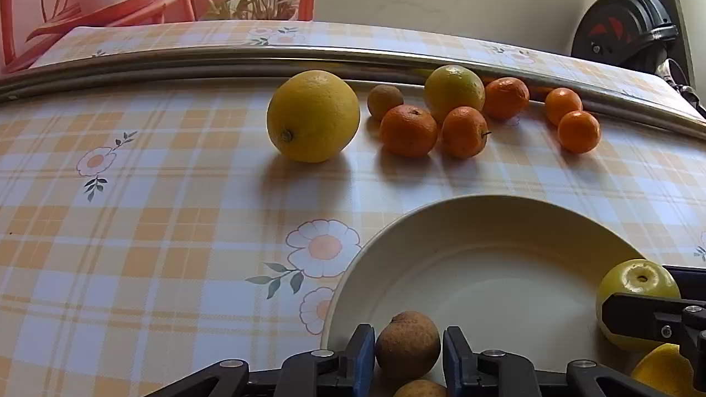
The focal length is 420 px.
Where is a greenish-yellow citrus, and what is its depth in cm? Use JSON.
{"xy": [454, 91], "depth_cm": 28.4}
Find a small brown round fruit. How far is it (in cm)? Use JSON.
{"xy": [406, 344], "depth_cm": 14.5}
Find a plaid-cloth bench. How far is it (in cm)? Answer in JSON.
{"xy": [138, 206], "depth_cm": 20.5}
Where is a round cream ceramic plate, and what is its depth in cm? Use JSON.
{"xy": [457, 217], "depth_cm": 21.4}
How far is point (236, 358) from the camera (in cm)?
16.4
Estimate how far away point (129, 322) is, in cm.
16.1
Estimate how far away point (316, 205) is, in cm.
23.2
